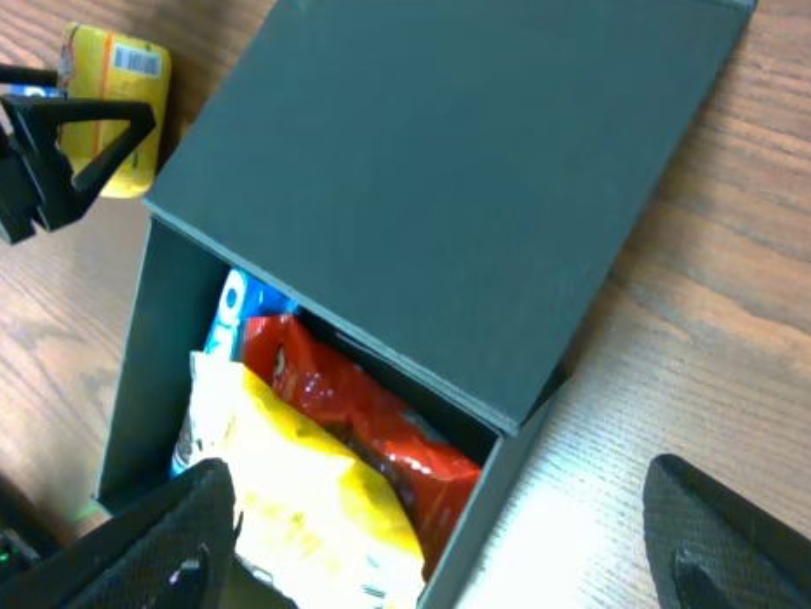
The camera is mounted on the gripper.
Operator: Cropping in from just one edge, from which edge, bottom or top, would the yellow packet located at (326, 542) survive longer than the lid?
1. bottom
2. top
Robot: 2
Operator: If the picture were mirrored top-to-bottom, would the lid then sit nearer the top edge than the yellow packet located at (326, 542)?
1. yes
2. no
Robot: 2
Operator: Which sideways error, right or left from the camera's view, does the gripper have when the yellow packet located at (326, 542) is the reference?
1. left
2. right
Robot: 2
